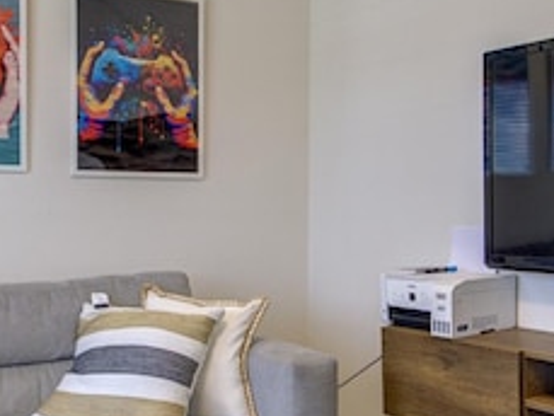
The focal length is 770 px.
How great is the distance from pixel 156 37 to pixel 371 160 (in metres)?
0.96

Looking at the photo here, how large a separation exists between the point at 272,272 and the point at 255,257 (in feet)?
0.34

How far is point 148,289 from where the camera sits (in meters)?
2.73

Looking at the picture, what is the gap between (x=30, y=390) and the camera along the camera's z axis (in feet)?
8.22

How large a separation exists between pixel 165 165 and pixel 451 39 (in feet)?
3.96

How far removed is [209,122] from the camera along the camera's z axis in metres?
3.22

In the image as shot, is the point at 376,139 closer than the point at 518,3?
No

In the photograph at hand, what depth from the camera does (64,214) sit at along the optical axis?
293 cm

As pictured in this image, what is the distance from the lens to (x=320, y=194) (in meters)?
3.37

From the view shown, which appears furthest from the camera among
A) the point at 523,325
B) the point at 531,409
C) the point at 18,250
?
the point at 18,250

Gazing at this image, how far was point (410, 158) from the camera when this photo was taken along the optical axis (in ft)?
9.35

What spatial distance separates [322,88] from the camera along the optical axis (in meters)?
3.36

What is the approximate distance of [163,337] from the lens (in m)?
2.36

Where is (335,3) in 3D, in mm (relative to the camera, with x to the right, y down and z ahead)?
(256, -856, 3285)

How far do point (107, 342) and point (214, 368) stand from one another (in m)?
0.33

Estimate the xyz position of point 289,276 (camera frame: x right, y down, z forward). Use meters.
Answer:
(0.06, 0.31, 3.39)

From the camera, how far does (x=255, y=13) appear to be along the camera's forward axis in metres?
3.33

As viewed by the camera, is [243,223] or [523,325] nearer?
[523,325]

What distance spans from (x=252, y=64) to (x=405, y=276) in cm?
132

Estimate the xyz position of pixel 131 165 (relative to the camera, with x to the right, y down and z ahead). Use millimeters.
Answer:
(-543, -157, 3048)

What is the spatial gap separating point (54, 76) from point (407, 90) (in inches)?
50.6

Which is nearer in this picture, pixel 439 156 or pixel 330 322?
pixel 439 156

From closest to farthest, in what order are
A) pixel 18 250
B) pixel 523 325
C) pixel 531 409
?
1. pixel 531 409
2. pixel 523 325
3. pixel 18 250
